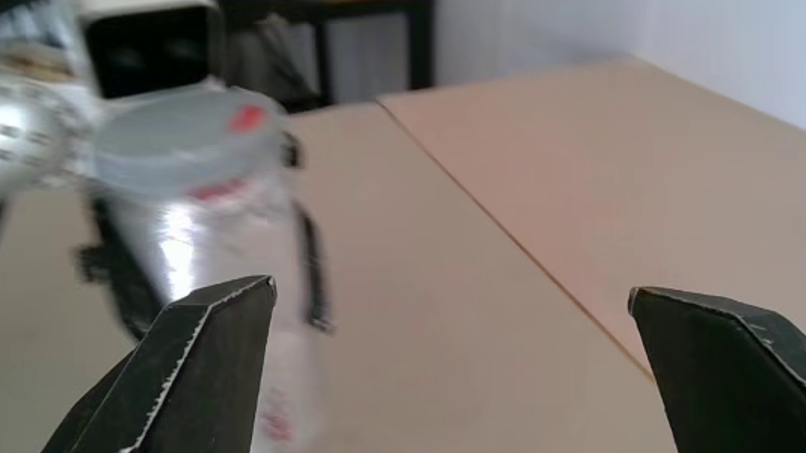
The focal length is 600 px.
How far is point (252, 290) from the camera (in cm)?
9.3
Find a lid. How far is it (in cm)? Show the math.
Pixel: (175, 144)
Endpoints: (97, 170), (282, 110)
Size in pixels = sqrt((282 - 97)^2 + (170 - 110)^2) = 194 px
True size: about 5.0 cm
Distance from the camera = focal length * true size / size in pixels = 600 * 5.0 / 194 = 15.5 cm
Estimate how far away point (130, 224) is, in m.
0.157
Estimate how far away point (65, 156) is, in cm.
26.2
